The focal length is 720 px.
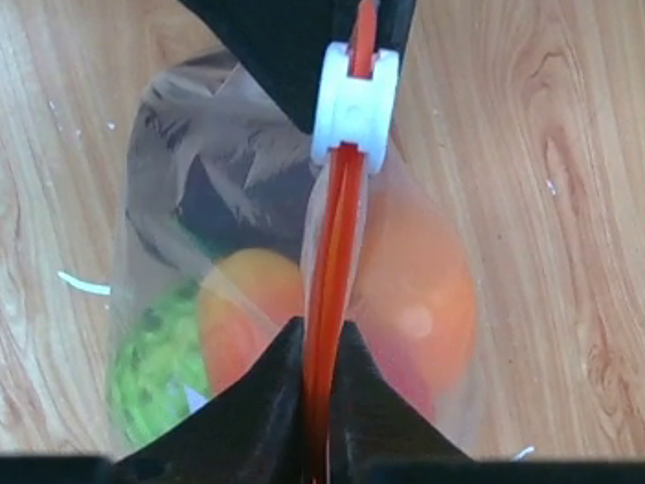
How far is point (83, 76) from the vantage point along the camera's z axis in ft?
1.051

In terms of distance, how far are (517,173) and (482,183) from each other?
22 mm

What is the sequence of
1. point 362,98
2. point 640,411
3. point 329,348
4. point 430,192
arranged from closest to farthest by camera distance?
point 362,98
point 329,348
point 430,192
point 640,411

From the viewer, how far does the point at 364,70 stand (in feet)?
0.299

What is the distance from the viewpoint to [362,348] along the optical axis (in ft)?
0.402

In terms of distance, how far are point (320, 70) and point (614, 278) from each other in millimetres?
349

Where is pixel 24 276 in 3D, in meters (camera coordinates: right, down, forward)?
(-0.133, 0.016, 0.324)

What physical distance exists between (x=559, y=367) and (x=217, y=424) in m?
0.353

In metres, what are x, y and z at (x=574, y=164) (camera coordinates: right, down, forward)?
(0.140, -0.043, 0.392)

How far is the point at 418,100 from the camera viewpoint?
0.363 meters

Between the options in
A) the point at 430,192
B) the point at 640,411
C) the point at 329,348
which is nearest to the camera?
the point at 329,348

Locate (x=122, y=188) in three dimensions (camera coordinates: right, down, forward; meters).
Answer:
(-0.091, -0.024, 0.329)

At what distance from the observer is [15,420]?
331 mm

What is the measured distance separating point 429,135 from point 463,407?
0.492ft

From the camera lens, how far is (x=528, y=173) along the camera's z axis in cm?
38.5

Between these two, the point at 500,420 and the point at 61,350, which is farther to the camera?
the point at 500,420

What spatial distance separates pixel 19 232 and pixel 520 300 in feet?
0.846

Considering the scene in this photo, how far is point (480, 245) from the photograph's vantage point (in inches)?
15.07

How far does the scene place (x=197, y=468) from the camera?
0.075 meters

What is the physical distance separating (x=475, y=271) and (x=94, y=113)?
20.7 centimetres

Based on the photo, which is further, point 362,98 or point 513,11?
point 513,11

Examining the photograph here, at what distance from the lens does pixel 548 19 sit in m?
0.377

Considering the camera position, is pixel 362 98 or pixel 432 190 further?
pixel 432 190
